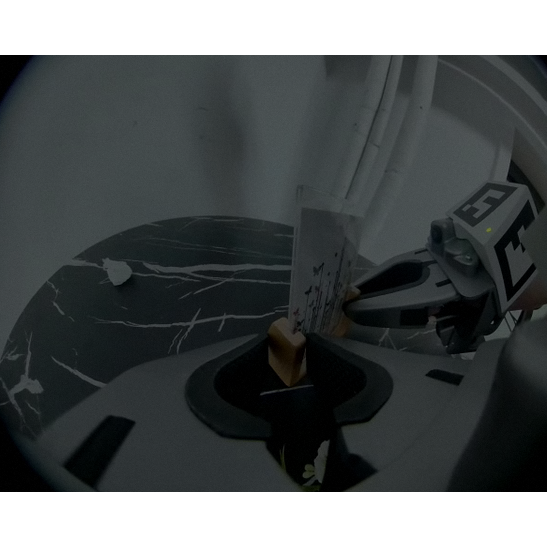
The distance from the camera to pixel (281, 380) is 11.1cm.
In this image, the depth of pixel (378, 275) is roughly 13.0cm.
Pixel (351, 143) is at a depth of 36.2cm.
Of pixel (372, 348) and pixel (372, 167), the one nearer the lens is pixel (372, 348).
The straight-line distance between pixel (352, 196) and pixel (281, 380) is 62.0cm.
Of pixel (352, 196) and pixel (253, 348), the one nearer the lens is pixel (253, 348).
